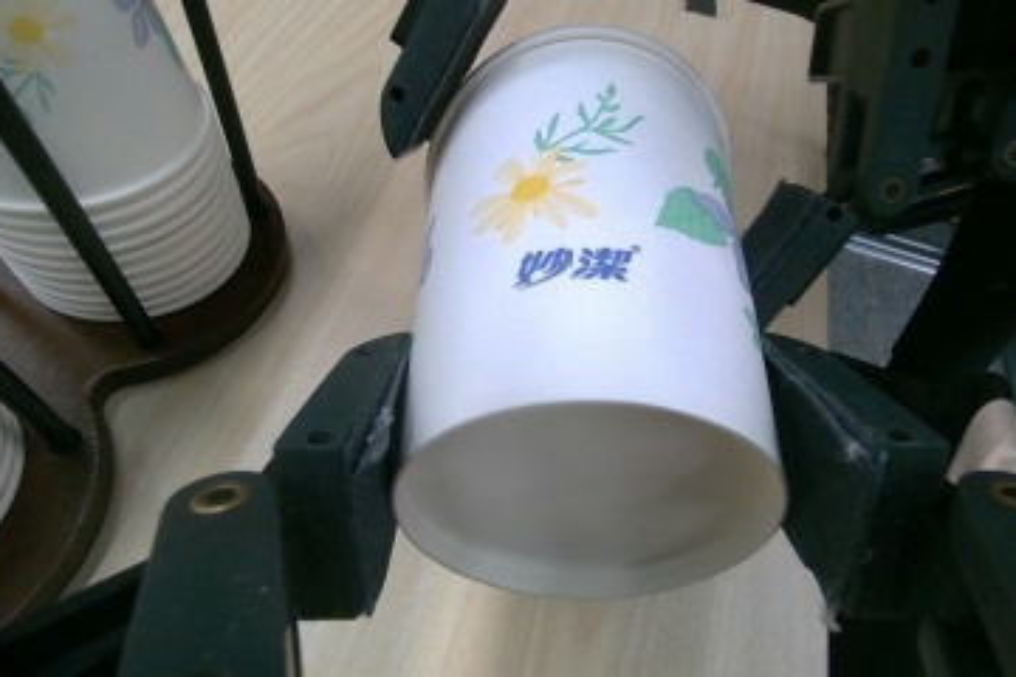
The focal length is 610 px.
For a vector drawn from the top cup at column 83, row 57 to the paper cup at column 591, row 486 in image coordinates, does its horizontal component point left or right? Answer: right
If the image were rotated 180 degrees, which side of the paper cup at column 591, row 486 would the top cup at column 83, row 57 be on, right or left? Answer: right
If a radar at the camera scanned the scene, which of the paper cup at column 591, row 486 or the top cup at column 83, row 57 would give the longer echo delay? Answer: the top cup
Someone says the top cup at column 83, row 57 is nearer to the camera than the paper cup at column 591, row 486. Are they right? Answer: no
